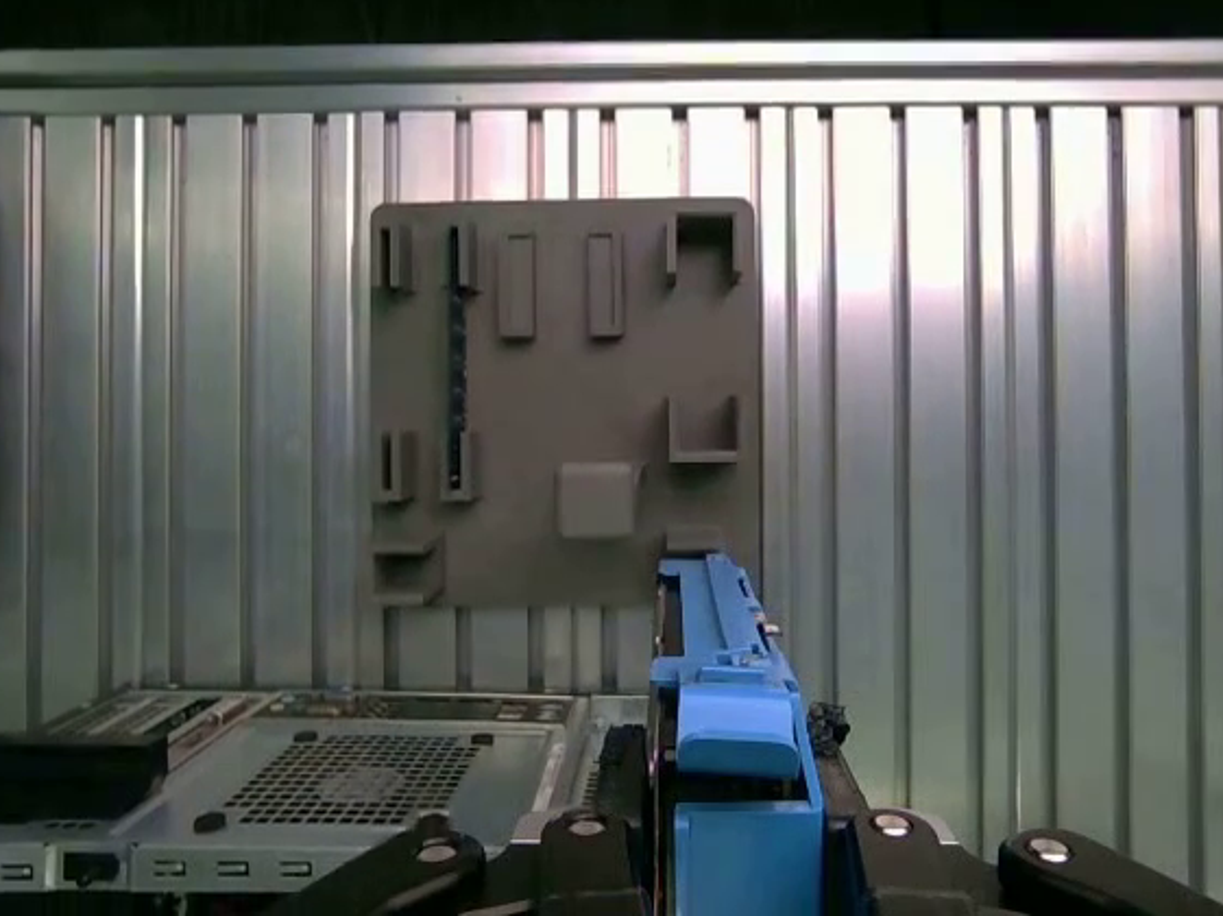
Who is nearer to the camera, the blue bracket or the grey fixture plate?
the blue bracket
Is the grey fixture plate more than 20 inches in width?
nope
What's the depth of the slatted table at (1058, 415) in this frame in inches? Say it as you would aloud.
eighteen inches
